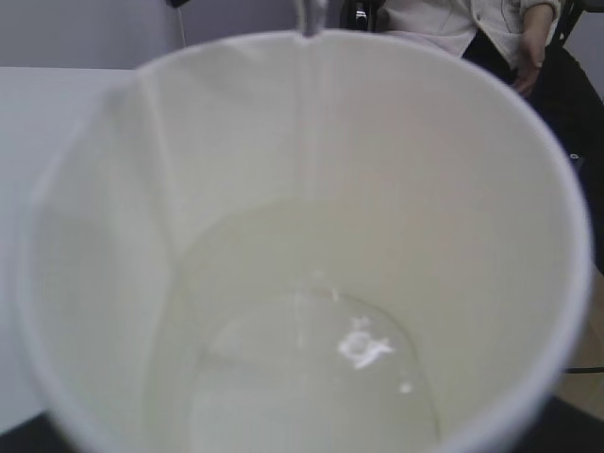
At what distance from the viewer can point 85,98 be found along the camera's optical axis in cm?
52.1

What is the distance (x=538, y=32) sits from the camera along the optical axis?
3.412ft

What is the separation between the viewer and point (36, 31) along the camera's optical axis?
2.367 feet

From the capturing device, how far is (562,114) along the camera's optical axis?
110.3 centimetres

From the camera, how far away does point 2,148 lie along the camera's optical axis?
440 mm

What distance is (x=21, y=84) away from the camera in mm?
546

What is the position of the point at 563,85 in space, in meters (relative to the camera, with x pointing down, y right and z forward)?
(-0.293, 0.609, 1.091)

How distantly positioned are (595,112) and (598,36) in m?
0.480

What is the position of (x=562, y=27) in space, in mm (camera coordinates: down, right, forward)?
(-405, 574, 1035)

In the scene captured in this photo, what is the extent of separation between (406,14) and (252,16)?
0.490 meters

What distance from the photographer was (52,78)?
21.85 inches

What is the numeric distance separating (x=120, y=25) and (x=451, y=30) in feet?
2.377

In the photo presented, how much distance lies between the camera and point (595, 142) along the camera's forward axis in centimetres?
104.8

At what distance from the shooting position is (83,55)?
0.853 meters

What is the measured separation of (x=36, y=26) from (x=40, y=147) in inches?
15.39

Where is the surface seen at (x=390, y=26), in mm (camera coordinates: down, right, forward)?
(-435, 208, 1103)

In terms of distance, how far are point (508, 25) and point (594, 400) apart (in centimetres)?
90.1

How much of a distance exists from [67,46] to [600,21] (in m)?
1.396
